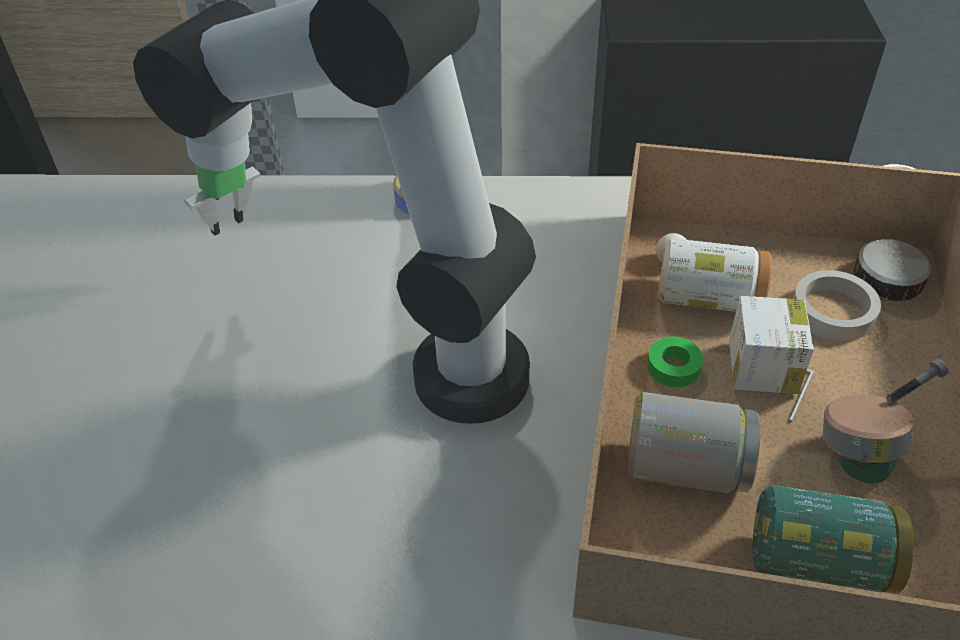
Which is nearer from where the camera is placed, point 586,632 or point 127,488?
point 586,632

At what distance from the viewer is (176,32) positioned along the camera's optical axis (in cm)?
90.9

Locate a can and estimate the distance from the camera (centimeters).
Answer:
(893,269), 112.7 centimeters

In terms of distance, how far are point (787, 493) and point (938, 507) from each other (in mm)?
198

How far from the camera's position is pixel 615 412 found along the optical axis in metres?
1.02

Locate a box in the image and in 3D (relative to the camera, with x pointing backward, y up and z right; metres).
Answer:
[770, 344], at (-0.986, -0.026, 0.311)

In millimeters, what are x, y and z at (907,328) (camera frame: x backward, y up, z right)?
(-1105, -10, 512)

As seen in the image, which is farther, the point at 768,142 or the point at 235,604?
the point at 768,142

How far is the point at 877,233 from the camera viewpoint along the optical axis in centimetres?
120.4

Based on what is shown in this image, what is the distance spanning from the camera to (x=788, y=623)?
0.79 metres

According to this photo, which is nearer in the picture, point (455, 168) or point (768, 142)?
point (455, 168)

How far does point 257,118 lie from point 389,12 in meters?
1.83

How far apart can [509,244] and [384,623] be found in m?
0.38

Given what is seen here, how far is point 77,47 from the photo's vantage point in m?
2.96

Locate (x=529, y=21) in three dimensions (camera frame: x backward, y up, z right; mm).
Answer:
(-2467, 799, 132)

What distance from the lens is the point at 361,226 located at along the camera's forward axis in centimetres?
126.8

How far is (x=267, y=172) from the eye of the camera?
2.58 m

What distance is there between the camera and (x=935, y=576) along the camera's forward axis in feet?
2.87

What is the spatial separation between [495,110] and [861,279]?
2.14 metres
